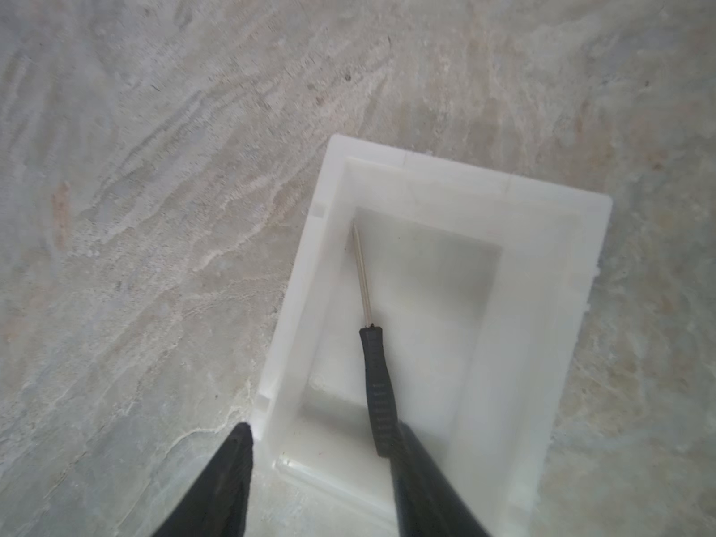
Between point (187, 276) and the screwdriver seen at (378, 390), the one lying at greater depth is point (187, 276).
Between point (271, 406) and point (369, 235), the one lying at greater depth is point (369, 235).
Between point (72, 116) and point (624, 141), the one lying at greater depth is point (72, 116).
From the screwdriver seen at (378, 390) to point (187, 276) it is 16.4 centimeters.
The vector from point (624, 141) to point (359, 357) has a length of 21.4 centimeters.
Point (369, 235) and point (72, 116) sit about 28.5 centimeters from each other.
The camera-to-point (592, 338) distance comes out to 20.0 centimeters.
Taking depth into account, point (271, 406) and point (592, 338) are 19.5 centimeters apart.
